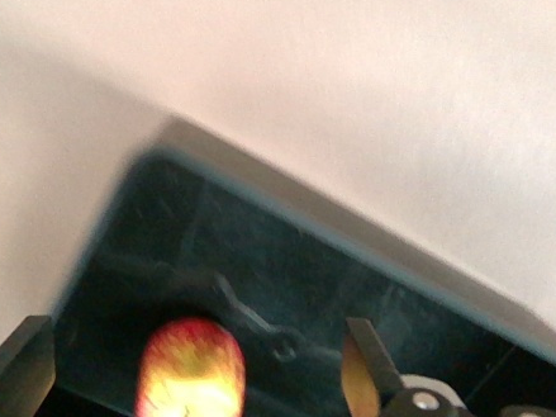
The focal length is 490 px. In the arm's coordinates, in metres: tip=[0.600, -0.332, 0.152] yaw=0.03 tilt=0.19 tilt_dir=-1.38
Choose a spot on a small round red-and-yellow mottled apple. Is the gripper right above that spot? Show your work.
Small round red-and-yellow mottled apple: at (189, 407)
Going straight down, the gripper lands at: (203, 190)
Offset right in the image ~ -0.011 m
Offset up in the image ~ -0.111 m
Image right, in the arm's axes = (cos(yaw), sin(yaw)) = (cos(0.03), sin(0.03)) = (1.000, 0.030)
Image up, in the arm's axes = (-sin(yaw), cos(yaw)) = (-0.030, 1.000)
Move = offset right * image right + offset up * image up = -0.011 * (1.000, 0.030) + (-0.111) * (-0.030, 1.000) = (-0.008, -0.111) m
Target = tip + move = (0.600, -0.332) + (-0.008, -0.111) = (0.592, -0.443) m
Distance to move = sqrt((-0.008)**2 + (-0.111)**2) = 0.111 m
Lined up (within 0.02 m)? 0.111 >= 0.02, so no
